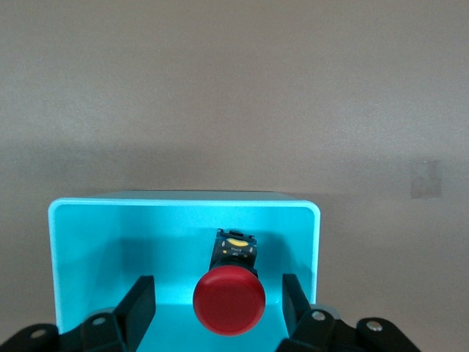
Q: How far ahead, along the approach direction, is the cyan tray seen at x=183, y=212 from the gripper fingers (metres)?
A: Around 0.057 metres forward.
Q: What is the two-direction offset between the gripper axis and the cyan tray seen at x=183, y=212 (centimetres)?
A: Go 3.1 centimetres to the left and 3.2 centimetres up.
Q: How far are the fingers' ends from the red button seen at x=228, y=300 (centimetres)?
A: Something like 2.3 centimetres.
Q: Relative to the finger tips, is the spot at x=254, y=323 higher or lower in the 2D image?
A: The spot at x=254, y=323 is lower in the 2D image.
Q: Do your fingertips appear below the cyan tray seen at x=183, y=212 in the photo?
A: Yes.
